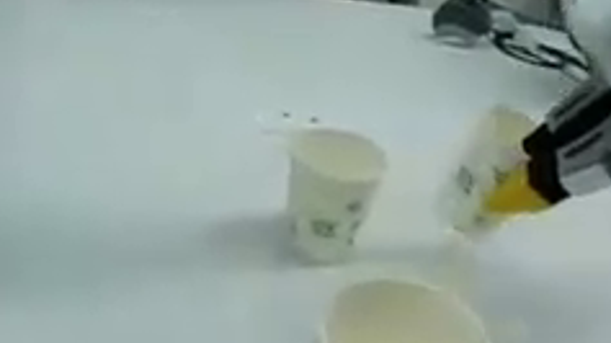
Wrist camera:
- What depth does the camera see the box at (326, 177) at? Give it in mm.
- not in frame
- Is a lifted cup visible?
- yes
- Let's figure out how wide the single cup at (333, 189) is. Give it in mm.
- 65 mm
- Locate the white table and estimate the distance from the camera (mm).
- (1, 233), 349 mm
